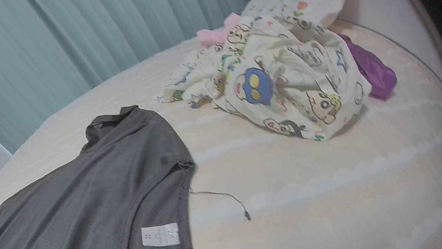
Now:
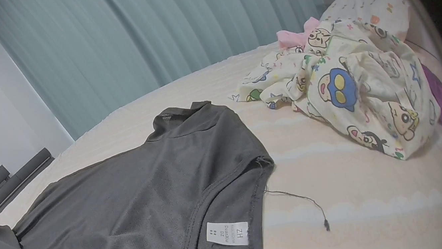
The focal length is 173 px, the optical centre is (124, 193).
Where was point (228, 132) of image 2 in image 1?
[154, 135]
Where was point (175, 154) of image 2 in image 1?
[108, 164]
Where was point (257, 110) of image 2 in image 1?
[180, 110]
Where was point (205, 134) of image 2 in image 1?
[133, 139]
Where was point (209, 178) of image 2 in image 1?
[138, 181]
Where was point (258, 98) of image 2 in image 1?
[181, 98]
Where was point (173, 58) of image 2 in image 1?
[102, 59]
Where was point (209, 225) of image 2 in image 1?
[143, 230]
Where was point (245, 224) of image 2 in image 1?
[174, 225]
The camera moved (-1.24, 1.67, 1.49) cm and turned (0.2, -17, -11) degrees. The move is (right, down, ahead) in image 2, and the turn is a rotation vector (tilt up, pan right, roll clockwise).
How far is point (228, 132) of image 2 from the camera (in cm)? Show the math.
In image 1: (154, 135)
Lens distortion: too large to triangulate
Depth by eye ≈ 20.1 cm
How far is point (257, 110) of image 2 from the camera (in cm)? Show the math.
In image 1: (180, 110)
Lens distortion: too large to triangulate
Depth by eye ≈ 21.5 cm
